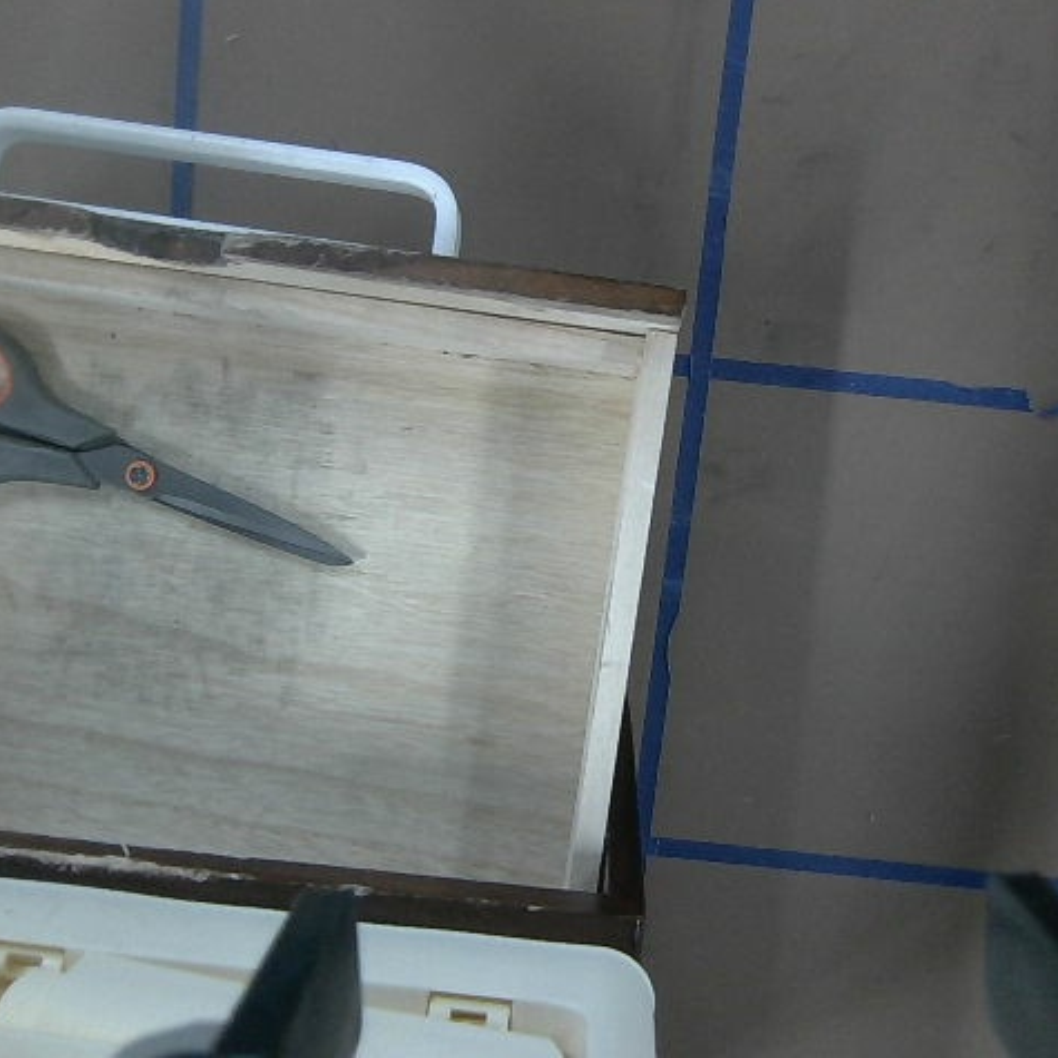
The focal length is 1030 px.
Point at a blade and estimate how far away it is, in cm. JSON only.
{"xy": [125, 468], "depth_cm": 37.6}
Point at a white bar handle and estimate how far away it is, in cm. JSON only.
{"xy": [1, 128], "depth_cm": 34.1}
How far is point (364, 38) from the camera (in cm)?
46.1
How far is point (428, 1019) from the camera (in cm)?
27.1
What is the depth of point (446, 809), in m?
0.386
